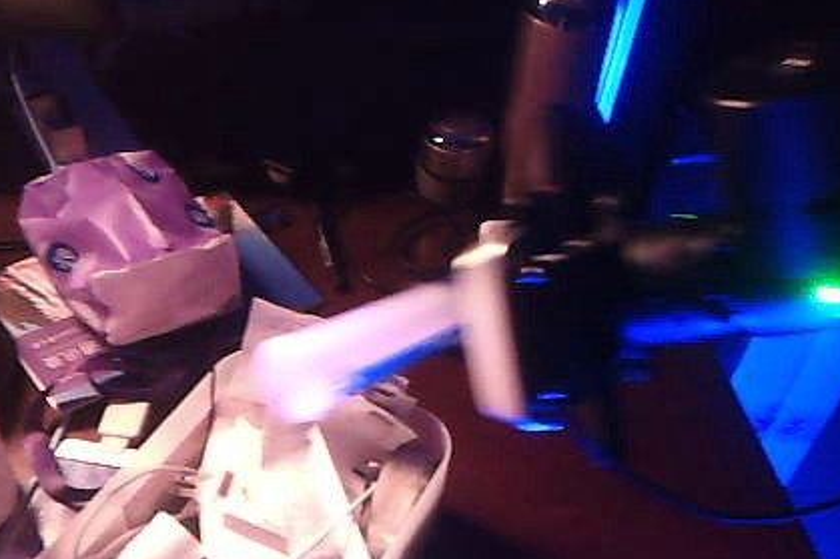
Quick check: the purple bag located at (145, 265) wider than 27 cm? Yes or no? No.
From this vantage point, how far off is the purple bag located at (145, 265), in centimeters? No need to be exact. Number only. 59
